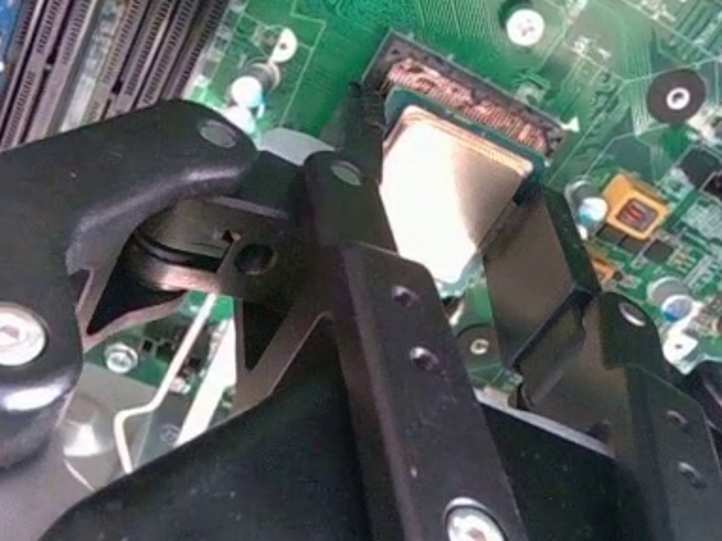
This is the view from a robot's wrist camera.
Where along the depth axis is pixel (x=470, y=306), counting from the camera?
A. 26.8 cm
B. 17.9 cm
B
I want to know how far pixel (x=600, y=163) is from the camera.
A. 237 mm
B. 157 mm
B
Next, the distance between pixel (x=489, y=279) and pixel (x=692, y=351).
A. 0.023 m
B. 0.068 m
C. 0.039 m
B
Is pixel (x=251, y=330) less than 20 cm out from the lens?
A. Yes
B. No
A
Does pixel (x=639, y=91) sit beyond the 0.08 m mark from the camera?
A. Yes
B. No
A
